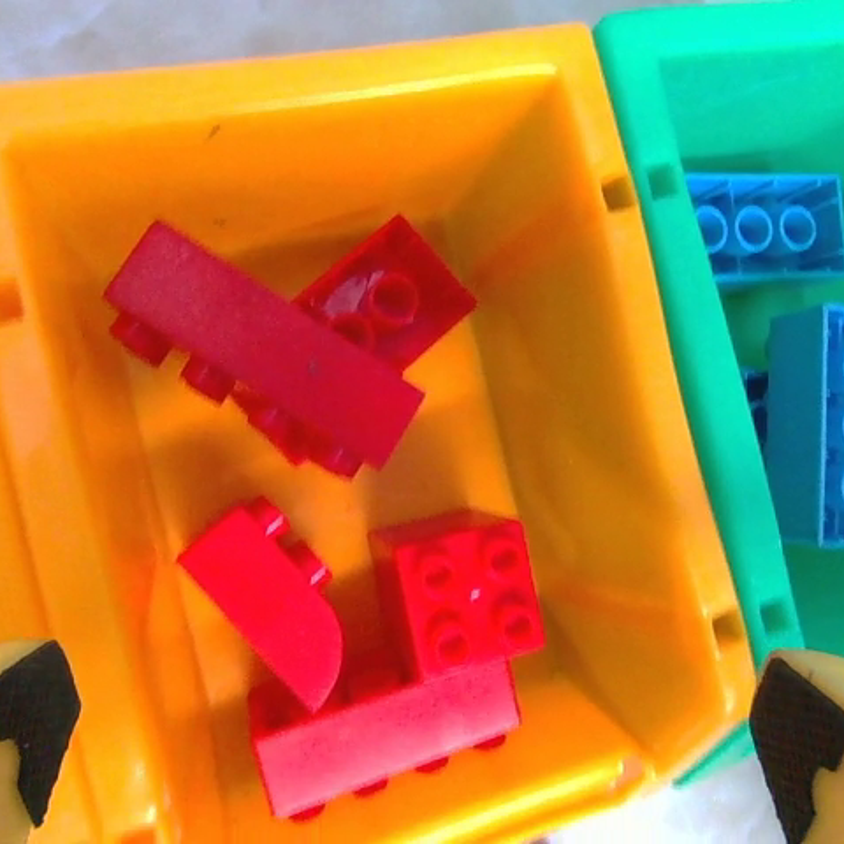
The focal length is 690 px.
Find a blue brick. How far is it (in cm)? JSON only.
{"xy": [841, 359], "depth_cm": 18.4}
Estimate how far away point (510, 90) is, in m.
0.14
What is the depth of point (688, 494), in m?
0.14
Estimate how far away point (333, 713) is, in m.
0.16
